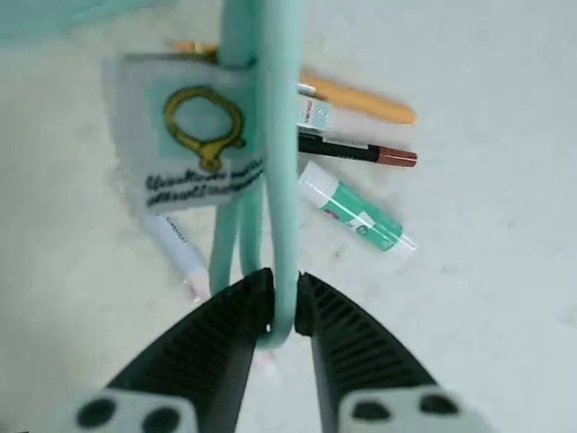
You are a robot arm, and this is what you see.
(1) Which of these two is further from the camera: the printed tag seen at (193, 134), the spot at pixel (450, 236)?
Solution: spot at pixel (450, 236)
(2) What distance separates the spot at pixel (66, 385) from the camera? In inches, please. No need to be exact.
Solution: 9
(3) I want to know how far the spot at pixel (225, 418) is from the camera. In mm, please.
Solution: 91
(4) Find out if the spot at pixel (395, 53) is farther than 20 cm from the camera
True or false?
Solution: true
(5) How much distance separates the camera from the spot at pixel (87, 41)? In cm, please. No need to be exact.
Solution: 21
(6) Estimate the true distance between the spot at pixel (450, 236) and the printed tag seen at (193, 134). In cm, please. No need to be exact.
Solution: 17
